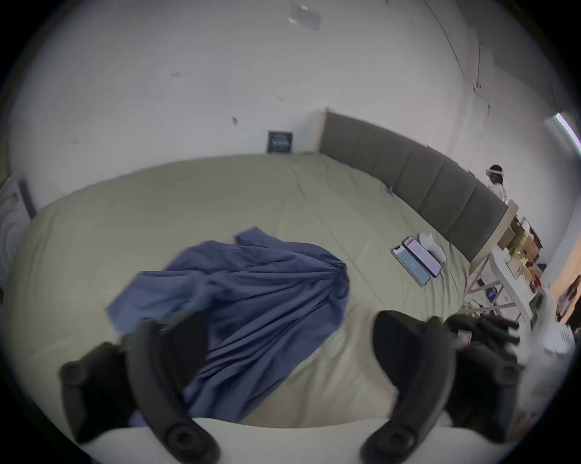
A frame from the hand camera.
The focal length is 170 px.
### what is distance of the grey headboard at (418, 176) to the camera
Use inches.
Its depth is about 24.6in.

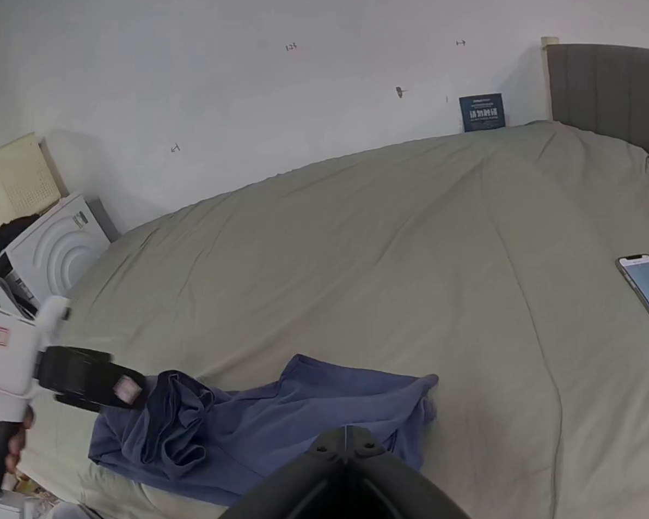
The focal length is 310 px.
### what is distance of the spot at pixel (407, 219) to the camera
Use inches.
Its depth is about 21.4in.

